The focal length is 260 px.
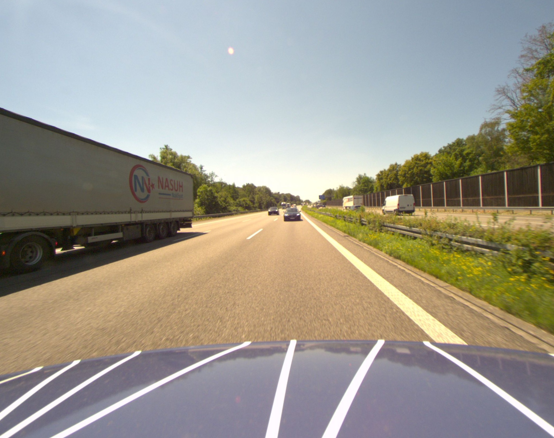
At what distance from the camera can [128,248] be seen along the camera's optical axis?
12.3 meters

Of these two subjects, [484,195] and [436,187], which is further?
[436,187]

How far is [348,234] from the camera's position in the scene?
13.3 m

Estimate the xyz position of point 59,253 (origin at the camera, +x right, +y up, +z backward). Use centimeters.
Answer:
(-647, -103, -827)

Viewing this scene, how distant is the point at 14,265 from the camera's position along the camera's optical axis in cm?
702

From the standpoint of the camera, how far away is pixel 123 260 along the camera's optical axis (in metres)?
9.25

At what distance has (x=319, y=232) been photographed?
15957mm

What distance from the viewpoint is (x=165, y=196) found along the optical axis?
1462cm

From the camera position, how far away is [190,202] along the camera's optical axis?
1814 cm

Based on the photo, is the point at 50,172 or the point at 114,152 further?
the point at 114,152

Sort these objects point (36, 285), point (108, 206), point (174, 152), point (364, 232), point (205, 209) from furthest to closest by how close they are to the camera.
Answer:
1. point (174, 152)
2. point (205, 209)
3. point (364, 232)
4. point (108, 206)
5. point (36, 285)

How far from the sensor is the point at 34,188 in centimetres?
745

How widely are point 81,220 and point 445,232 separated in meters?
11.3

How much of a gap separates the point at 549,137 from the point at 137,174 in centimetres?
3640

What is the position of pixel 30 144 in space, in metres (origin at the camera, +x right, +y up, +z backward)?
(-6.61, 2.01, -7.39)

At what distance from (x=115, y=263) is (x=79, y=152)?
3889mm

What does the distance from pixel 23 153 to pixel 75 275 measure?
3.48 metres

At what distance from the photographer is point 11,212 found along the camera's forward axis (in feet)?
22.6

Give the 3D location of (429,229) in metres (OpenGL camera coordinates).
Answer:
(4.74, -0.32, -7.73)

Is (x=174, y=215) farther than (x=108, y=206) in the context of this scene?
Yes

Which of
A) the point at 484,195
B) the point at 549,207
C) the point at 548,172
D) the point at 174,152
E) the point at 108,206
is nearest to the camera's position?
the point at 108,206

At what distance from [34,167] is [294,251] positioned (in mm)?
8032

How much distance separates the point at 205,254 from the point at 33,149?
5641 millimetres
